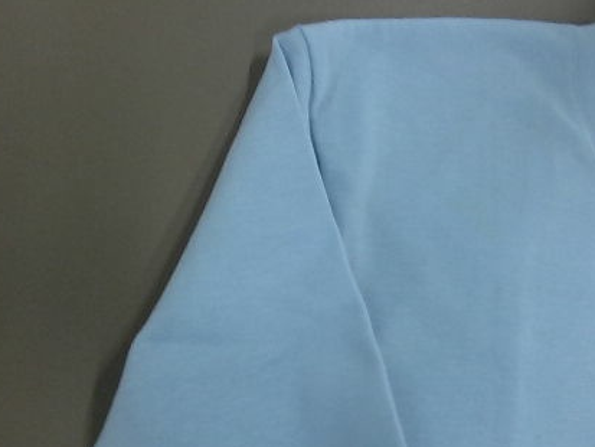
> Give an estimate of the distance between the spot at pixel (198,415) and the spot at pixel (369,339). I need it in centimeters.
Just about 6.9 cm.
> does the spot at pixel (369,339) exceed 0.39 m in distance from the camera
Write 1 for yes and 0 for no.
0
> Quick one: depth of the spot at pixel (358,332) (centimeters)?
I'd estimate 25.1 cm.
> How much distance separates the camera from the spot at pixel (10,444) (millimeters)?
I'd estimate 216 mm.
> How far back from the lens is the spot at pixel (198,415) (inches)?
I'd say 9.0 in.
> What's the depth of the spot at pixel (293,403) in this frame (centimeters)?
23.7 cm.
